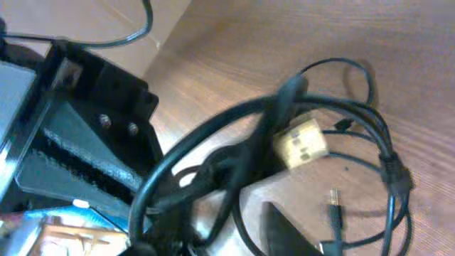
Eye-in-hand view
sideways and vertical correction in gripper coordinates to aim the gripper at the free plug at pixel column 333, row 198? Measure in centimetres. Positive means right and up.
[14.9, -15.1]
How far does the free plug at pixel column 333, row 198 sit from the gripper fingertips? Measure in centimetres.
27.8
